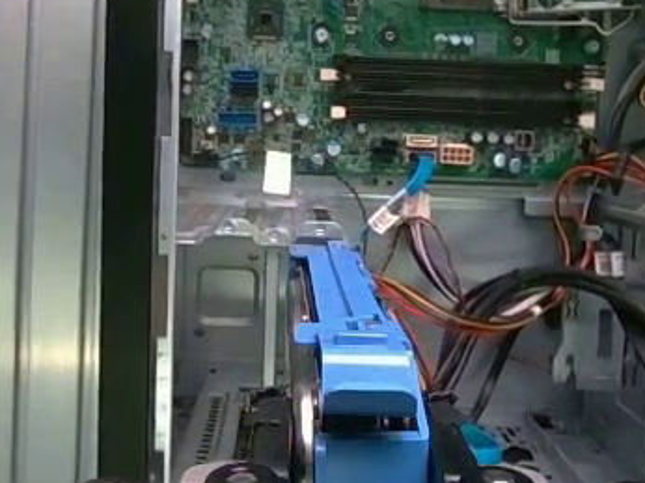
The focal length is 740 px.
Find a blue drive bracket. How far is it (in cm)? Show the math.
Location: (375, 435)
Endpoints: (319, 415), (423, 405)
Size in pixels = sqrt((423 - 319)^2 + (415 - 405)^2) = 104 px
Real size ≈ 1.9 cm
Depth = focal length * real size / size in pixels = 740 * 1.9 / 104 = 13.5 cm
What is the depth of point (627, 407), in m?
0.38
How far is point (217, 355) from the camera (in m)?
0.44
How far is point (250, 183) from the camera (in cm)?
42.6
